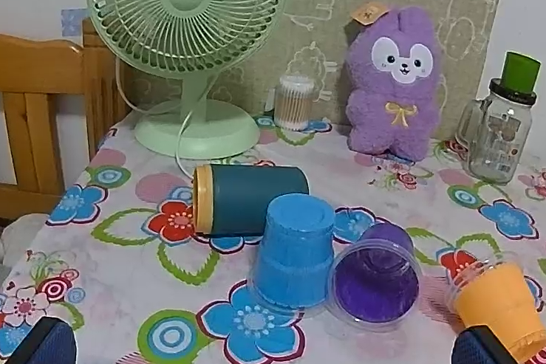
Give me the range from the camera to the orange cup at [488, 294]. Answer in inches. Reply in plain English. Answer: The orange cup at [488, 294] sits 12.7 in from the camera.
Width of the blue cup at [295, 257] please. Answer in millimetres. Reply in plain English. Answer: Width-wise, the blue cup at [295, 257] comes in at 57 mm.
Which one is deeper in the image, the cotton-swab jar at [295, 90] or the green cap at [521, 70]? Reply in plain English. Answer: Ranking the green cap at [521, 70] and the cotton-swab jar at [295, 90] by depth, the farther comes out as the cotton-swab jar.
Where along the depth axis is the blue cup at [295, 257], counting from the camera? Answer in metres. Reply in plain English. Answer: The camera is separated from the blue cup at [295, 257] by 0.340 m.
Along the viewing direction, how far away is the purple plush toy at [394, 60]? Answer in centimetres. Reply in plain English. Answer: The distance from the camera to the purple plush toy at [394, 60] is 59.4 cm.
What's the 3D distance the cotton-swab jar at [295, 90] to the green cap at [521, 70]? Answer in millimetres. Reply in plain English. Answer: The cotton-swab jar at [295, 90] and the green cap at [521, 70] are 329 mm apart.
